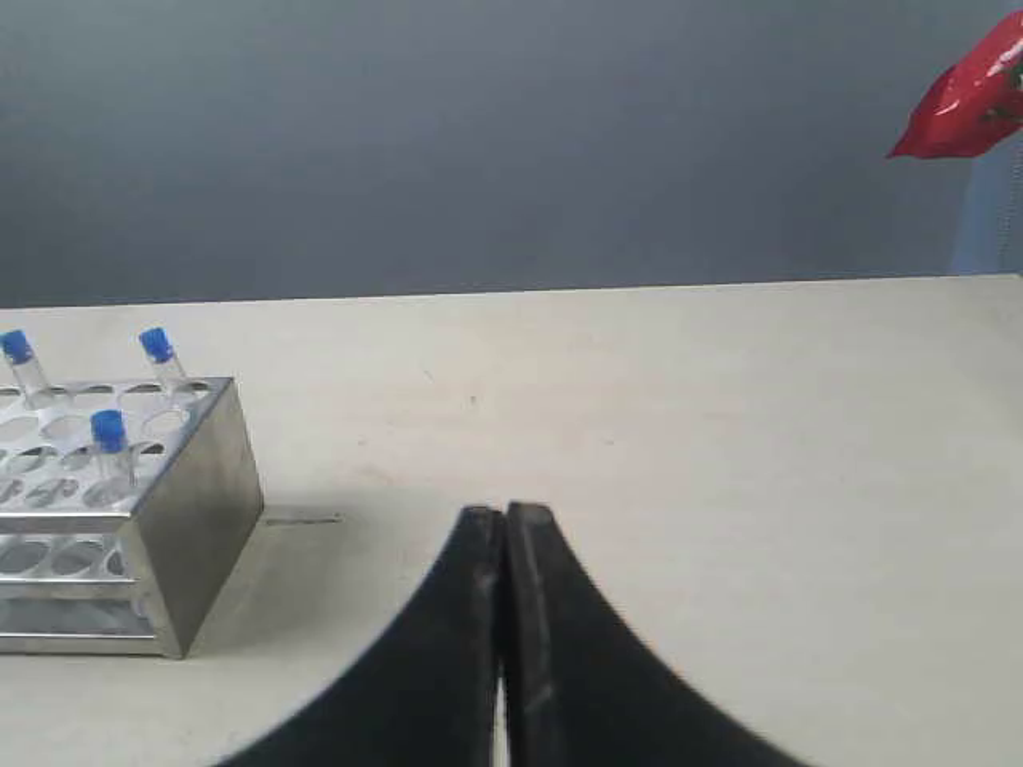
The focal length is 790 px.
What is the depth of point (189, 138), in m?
0.89
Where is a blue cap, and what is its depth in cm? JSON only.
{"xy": [107, 424], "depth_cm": 33.7}
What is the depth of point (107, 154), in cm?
89.7
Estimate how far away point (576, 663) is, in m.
0.07
